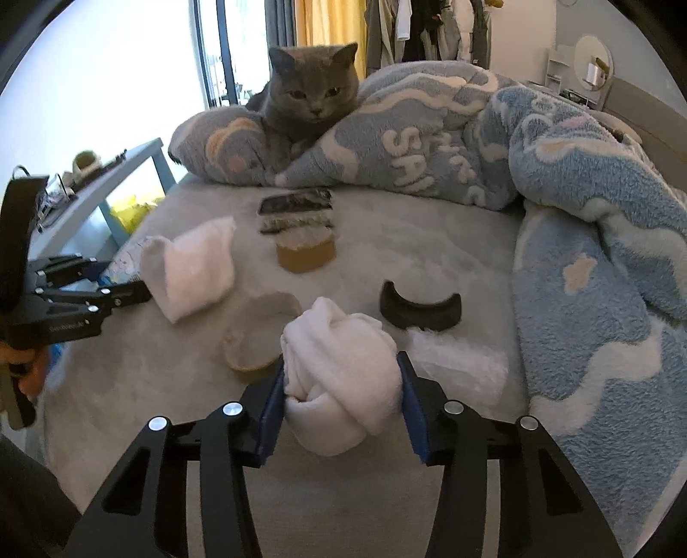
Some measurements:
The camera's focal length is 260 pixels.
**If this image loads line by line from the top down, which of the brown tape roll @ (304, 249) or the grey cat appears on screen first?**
the grey cat

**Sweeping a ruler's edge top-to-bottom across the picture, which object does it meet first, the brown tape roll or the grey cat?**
the grey cat

